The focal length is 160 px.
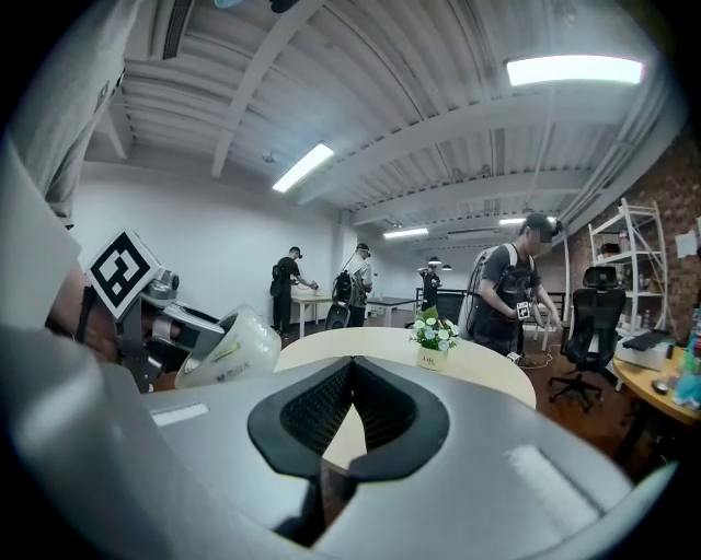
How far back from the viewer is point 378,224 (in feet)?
16.289

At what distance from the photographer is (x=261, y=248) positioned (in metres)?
2.856

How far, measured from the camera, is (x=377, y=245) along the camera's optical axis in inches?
203.47

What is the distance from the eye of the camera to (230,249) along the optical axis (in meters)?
2.459

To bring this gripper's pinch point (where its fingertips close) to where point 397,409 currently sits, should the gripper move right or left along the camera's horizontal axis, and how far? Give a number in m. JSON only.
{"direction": "right", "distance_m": 0.028}

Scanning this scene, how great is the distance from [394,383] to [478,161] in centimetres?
318.7

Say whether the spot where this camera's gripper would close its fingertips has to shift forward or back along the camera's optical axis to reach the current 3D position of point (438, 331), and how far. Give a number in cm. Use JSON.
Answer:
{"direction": "forward", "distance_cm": 43.0}

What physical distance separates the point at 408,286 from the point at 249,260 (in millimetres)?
4564

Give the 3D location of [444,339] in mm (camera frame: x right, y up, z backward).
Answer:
(299, -208, -486)

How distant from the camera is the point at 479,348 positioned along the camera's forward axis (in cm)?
68.2

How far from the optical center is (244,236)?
8.593 feet

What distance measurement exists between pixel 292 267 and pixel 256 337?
2.782m

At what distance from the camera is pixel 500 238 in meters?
3.876

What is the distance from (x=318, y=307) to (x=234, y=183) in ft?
10.031

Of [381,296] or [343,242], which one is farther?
[343,242]

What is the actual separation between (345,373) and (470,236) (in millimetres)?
5466

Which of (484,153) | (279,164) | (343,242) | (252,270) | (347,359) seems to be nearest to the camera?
(347,359)

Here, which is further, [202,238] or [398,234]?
[398,234]

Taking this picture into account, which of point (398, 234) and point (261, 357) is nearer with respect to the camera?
point (261, 357)

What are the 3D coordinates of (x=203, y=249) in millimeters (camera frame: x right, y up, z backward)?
(-2453, 439, -2132)

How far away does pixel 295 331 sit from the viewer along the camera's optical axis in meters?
3.021

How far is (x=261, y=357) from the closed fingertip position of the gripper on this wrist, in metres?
0.080

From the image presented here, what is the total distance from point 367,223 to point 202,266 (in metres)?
4.185

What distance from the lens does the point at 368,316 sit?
468.4cm

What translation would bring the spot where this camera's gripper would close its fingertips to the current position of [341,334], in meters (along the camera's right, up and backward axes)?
(-0.064, -0.281, -0.822)

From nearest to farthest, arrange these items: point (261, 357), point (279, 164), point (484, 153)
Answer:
point (261, 357), point (484, 153), point (279, 164)

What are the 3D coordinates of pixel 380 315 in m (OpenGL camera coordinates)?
(0.828, -1.188, -4.927)
